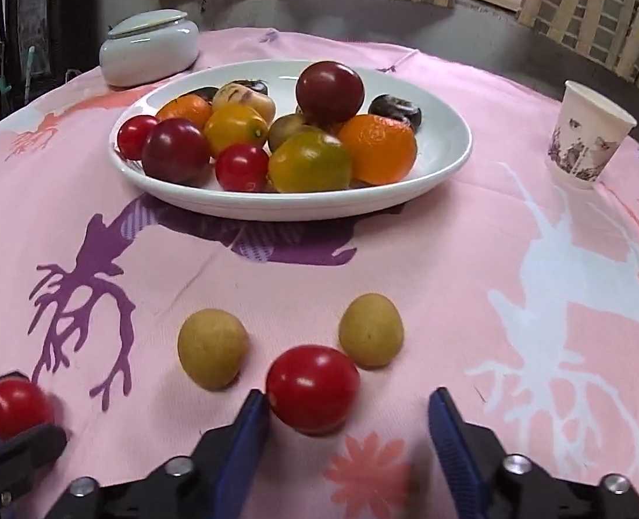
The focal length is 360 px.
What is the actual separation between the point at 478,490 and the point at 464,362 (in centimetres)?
8.1

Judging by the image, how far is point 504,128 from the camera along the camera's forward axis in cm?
31.0

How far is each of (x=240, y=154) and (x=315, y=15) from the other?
0.945m

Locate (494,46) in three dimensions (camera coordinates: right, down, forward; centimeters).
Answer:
(43.7, -58.1, 74.1)

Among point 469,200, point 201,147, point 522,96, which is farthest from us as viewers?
point 522,96

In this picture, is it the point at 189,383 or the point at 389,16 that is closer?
the point at 189,383

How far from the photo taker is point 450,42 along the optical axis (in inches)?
30.89

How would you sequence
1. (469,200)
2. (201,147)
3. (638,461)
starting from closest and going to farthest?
(638,461)
(201,147)
(469,200)

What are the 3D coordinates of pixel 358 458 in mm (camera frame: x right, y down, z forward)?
(13, 68, 110)

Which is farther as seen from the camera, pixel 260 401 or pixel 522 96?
pixel 522 96

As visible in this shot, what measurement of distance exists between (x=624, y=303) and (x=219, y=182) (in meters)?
0.249

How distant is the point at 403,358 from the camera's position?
13.9cm

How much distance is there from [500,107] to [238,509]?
16.94 inches

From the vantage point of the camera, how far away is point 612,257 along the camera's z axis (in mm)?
187

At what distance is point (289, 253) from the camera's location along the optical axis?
177mm

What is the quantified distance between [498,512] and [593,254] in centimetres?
20.7

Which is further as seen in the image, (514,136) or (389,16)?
(389,16)

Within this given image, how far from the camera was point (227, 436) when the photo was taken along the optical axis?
86mm

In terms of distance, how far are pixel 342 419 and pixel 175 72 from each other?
0.454 meters

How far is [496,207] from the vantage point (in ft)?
0.712

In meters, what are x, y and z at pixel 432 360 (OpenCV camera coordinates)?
(0.047, 0.041, 0.138)

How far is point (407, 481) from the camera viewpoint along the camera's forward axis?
10.3cm

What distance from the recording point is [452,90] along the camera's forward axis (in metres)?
0.365
